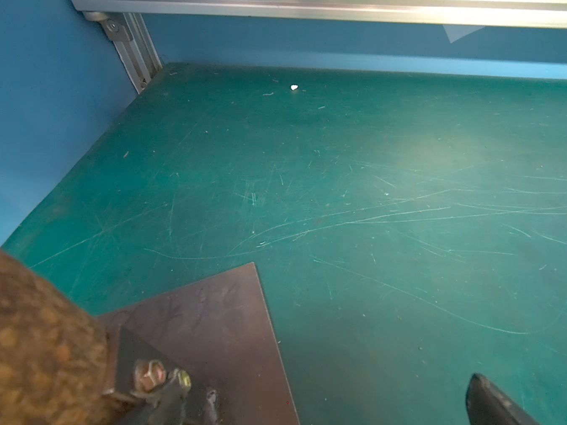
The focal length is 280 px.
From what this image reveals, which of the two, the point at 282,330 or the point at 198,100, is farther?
the point at 198,100

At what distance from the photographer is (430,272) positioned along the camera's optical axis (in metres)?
0.170

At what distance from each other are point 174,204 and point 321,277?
0.419 feet

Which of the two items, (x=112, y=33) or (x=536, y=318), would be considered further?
(x=112, y=33)

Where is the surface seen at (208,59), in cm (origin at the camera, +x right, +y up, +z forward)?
(-9.2, 18.1, 37.9)

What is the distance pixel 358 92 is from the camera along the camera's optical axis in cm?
30.1

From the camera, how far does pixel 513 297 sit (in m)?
0.153

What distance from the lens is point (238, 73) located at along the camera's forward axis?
351 millimetres

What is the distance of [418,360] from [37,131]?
1.144 feet

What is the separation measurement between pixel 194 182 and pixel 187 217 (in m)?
0.034

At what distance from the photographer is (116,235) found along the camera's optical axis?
0.729ft

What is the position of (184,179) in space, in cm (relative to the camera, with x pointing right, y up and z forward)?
(-7.9, 2.6, 24.9)

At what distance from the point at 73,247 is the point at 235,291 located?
12.4cm

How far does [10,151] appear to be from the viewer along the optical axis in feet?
0.874

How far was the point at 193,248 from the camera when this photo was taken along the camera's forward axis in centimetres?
20.6

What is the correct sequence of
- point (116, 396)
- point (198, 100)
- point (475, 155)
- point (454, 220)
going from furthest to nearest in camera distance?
point (198, 100), point (475, 155), point (454, 220), point (116, 396)

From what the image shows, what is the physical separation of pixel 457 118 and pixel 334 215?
169mm

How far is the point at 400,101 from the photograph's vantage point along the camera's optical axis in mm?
284

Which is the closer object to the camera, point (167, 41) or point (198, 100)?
point (198, 100)

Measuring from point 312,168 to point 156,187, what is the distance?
4.98 inches

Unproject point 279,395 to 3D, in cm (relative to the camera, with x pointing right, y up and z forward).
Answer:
(-0.1, -8.7, 14.5)

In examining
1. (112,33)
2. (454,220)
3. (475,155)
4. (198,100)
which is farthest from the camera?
(112,33)

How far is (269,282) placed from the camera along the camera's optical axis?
18.3cm
